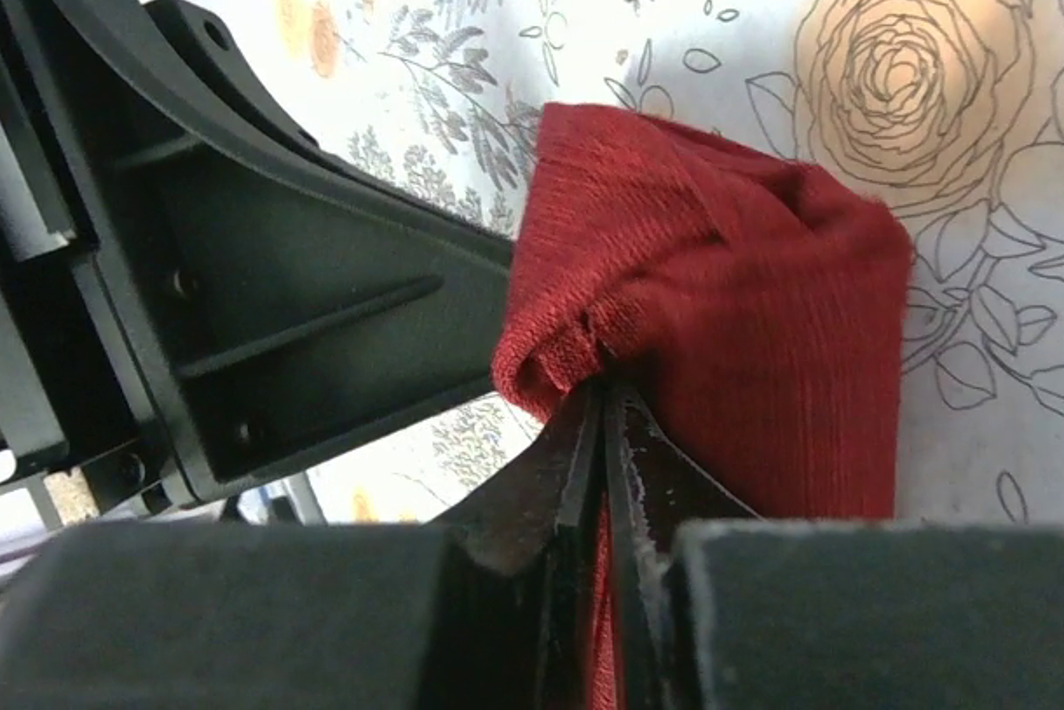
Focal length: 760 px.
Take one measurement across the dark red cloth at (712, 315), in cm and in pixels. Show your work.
Real size ≈ 5.9 cm
Endpoints: (512, 275), (898, 354)
Apparent size = √((898 - 512)² + (354 - 275)²) = 394 px
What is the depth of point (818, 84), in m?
0.114
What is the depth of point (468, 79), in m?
0.198
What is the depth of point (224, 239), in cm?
14.1
